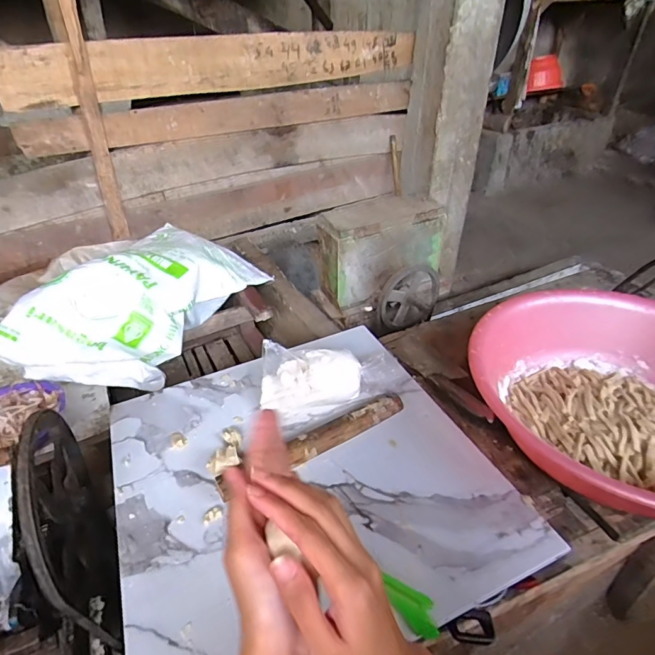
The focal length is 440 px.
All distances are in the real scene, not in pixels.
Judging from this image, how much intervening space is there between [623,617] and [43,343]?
5.486 ft

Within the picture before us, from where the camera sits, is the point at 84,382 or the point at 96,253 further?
the point at 96,253

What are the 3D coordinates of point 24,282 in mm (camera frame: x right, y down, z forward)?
(-957, -143, 1333)

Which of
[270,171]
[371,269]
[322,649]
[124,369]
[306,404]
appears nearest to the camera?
[322,649]

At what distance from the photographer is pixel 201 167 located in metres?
1.605

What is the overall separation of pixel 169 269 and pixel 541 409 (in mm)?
935

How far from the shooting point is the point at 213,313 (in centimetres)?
129.8

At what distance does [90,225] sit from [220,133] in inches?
22.46

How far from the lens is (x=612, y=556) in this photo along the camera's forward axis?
0.902m

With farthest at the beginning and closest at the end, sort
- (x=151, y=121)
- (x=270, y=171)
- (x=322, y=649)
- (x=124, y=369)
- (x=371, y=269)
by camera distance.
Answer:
(x=270, y=171) > (x=151, y=121) > (x=371, y=269) > (x=124, y=369) > (x=322, y=649)

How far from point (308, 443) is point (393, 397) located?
0.163 metres

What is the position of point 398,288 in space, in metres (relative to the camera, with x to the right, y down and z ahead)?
(0.197, -0.112, 1.234)

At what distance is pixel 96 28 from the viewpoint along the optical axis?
6.680 feet

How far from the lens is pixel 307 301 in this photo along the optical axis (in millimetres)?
1358

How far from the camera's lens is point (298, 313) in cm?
132.4

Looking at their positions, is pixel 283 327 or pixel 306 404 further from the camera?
pixel 283 327

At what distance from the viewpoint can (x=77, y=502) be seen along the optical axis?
1.931 ft

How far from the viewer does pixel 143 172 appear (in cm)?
150.6

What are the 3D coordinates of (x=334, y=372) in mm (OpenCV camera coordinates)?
(9, 70, 695)

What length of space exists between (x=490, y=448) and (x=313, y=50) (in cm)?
157.2

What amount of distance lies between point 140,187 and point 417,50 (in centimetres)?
127.3

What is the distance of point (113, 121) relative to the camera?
53.86 inches

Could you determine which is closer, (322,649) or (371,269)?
(322,649)
